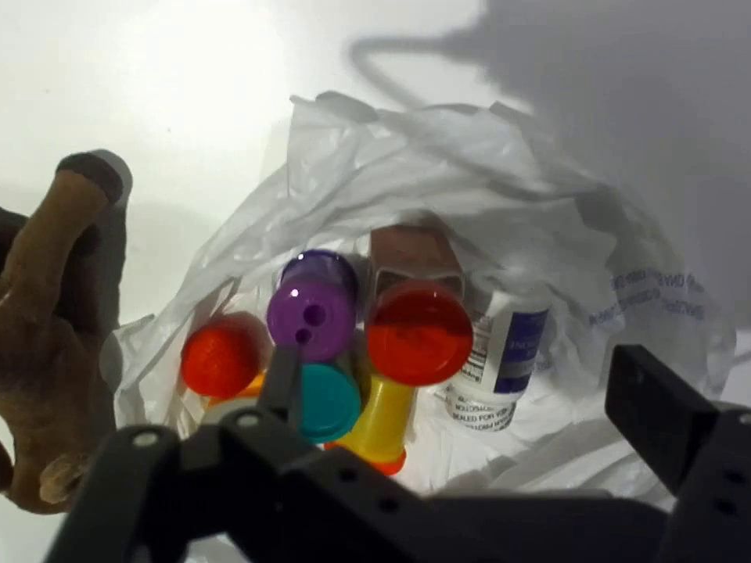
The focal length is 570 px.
[request] Any idea how wide the red ball near (221, 358) is?
[reply] ~0.047 meters
[request] Could you estimate how far the white bottle near (501, 347) is from the camera?
[reply] ~0.301 meters
[request] Find the depth of the red ball near (221, 358).
[reply] ~0.317 meters
